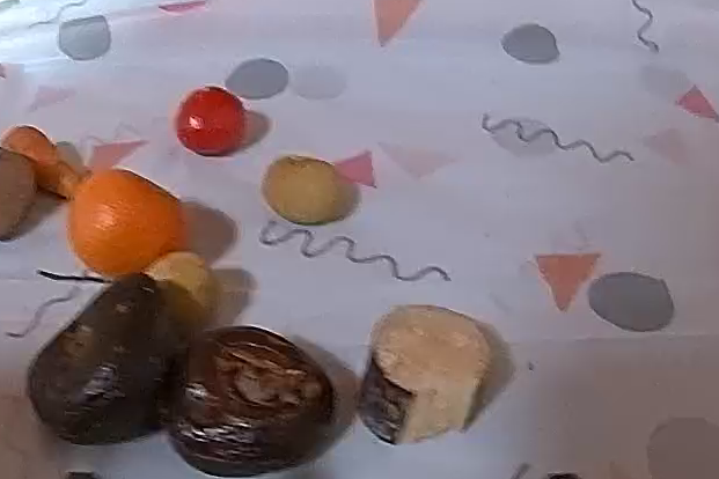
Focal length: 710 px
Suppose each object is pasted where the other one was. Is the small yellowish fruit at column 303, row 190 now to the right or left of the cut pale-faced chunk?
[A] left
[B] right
[B] right
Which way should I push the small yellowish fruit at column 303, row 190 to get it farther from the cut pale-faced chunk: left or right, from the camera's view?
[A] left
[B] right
[A] left
